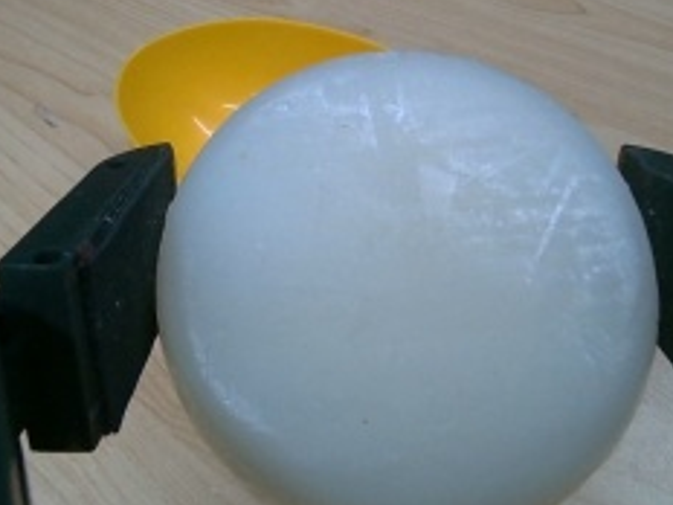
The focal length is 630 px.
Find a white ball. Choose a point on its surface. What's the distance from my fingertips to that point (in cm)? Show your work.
Where the fingertips would meet: pixel (391, 199), depth ≈ 11.2 cm
White ball: pixel (407, 300), depth ≈ 7.3 cm
Ahead = object depth - fingertip depth = 7.3 - 11.2 = -3.9 cm
Right of the fingertips ≈ -0.1 cm
Down from the fingertips ≈ 1.0 cm
Distance = √(ahead² + right² + down²) = √((-3.9)² + (-0.1)² + 1.0²) = 4.0 cm
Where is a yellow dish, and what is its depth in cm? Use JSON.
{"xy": [198, 71], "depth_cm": 22.1}
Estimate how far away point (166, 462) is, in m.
0.187
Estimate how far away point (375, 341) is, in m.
0.072
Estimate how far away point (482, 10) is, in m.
0.296
